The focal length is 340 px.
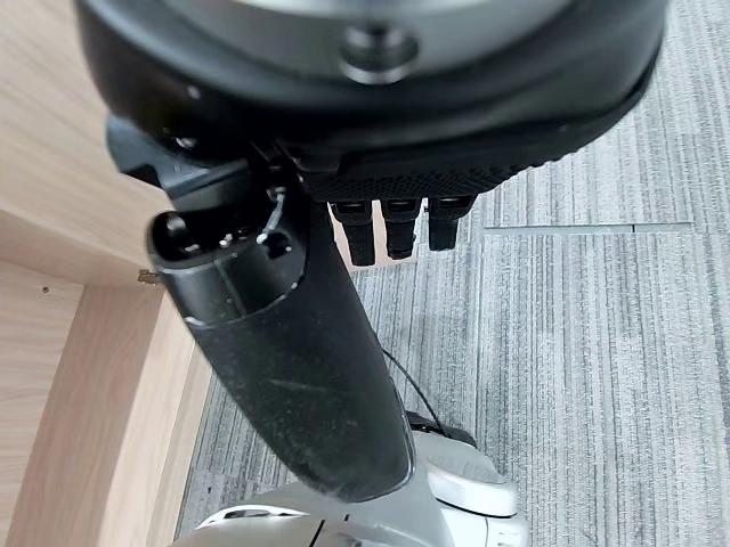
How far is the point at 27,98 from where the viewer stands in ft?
0.825

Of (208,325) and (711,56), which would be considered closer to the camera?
(208,325)

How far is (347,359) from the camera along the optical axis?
80 millimetres

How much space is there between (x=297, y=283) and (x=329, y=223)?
0.59 inches

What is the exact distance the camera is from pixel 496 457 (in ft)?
1.744

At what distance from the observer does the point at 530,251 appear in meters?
0.613

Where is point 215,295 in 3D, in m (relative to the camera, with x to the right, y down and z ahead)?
(-0.027, 0.002, 0.063)

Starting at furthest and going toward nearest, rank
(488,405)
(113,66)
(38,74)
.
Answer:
1. (488,405)
2. (38,74)
3. (113,66)

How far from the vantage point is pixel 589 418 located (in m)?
0.513

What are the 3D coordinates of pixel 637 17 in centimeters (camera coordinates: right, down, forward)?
(3.3, -3.2, 4.0)

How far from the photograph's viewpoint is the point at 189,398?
656mm

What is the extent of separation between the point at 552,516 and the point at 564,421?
134 mm

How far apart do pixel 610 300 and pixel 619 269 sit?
5.5cm

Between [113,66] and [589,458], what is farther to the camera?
[589,458]

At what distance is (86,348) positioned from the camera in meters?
0.713

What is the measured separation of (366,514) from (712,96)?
882 mm

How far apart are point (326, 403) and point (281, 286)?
0.035 metres

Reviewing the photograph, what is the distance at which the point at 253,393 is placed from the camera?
0.078 metres

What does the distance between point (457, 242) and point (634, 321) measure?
30.2 centimetres

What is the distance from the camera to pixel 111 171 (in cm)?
32.8

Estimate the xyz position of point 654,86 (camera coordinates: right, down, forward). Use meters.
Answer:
(0.543, -0.372, 0.641)

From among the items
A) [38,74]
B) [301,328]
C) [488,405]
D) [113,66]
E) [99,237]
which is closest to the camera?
[113,66]

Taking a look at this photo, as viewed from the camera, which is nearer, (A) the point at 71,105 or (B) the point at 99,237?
(A) the point at 71,105
